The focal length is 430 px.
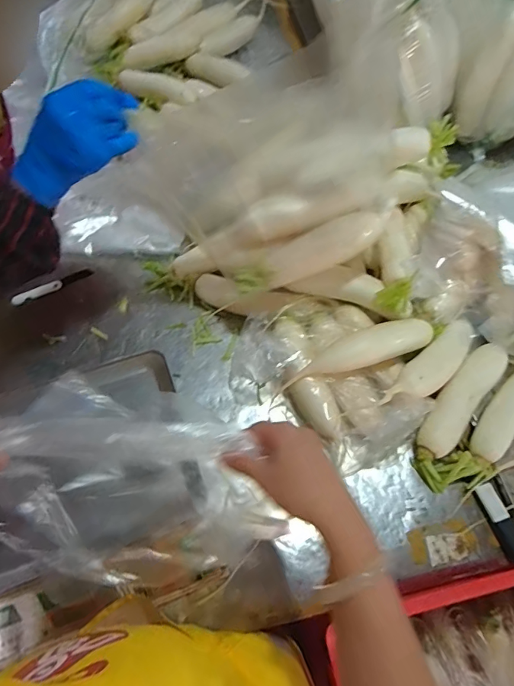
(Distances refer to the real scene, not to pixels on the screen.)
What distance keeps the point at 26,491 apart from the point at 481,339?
2.267 ft

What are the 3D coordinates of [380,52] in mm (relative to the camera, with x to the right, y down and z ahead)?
(236, -555, 819)

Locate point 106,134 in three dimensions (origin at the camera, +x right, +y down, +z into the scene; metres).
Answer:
(-0.181, -0.250, 0.516)

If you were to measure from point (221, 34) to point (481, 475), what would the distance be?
121.6cm

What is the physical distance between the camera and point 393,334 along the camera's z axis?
0.660 meters

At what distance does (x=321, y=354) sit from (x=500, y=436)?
0.974ft

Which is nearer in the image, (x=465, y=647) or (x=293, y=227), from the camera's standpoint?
(x=293, y=227)

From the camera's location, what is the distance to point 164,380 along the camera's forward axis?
0.652 m

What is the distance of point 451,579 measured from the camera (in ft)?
2.013

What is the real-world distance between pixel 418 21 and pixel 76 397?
33.62 inches

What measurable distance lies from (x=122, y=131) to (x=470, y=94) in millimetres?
765

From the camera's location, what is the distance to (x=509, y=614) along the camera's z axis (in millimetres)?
739

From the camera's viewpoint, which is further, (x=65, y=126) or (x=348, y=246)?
(x=348, y=246)

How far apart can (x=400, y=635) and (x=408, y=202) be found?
72.9cm

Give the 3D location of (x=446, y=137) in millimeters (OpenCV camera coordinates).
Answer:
(321, -348, 724)

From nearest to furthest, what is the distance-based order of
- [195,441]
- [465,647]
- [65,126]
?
[195,441] < [65,126] < [465,647]

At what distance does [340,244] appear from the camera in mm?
620

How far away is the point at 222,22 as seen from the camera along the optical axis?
1.153 metres

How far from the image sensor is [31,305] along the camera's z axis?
803mm

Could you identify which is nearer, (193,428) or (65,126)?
(193,428)

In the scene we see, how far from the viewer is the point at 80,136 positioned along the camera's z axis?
0.506 metres

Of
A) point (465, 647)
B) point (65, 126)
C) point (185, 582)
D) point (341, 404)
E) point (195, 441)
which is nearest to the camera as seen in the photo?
point (195, 441)

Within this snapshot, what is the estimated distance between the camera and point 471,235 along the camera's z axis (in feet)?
2.281
